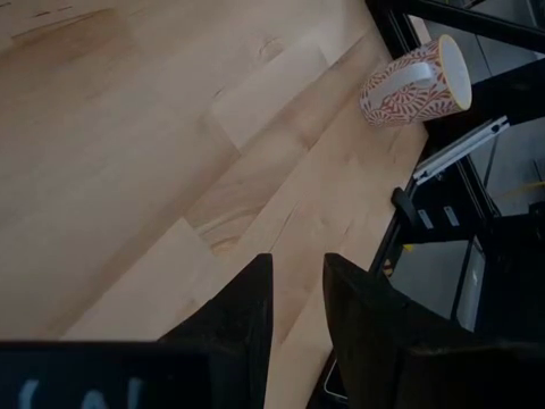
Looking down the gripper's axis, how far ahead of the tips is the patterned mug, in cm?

31.9

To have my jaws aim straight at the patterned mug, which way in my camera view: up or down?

up

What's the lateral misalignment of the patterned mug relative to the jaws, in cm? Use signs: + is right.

15.0

